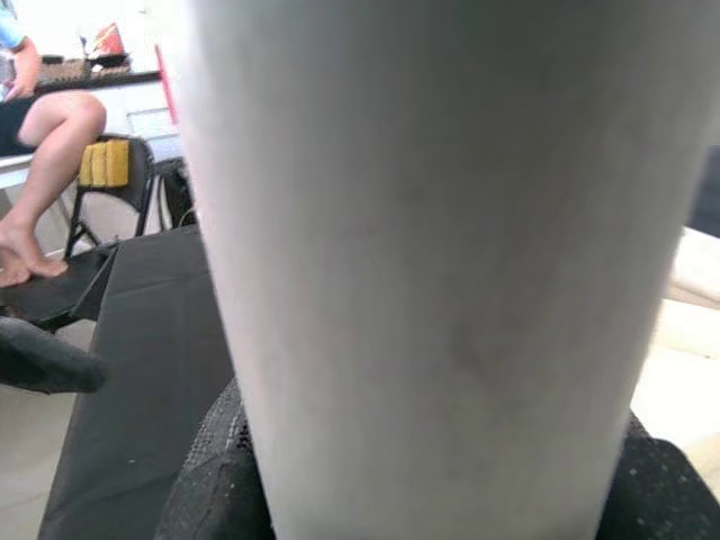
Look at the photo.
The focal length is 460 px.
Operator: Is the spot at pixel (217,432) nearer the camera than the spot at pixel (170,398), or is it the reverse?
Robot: spot at pixel (217,432)
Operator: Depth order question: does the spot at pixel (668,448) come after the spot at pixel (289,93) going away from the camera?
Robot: Yep.
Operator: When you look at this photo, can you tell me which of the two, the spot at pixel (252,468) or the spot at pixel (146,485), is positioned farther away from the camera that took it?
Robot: spot at pixel (146,485)
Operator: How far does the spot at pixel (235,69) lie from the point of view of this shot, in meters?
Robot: 0.039
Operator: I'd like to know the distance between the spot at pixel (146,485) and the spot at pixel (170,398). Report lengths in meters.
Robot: 0.076
